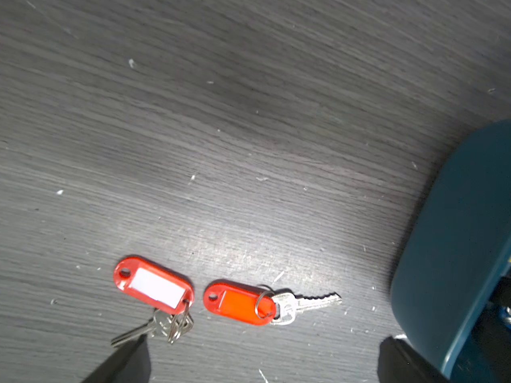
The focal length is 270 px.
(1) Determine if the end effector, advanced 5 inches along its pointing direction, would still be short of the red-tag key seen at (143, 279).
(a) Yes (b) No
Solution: (b)
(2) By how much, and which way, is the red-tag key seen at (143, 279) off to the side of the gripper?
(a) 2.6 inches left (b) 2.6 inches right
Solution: (a)
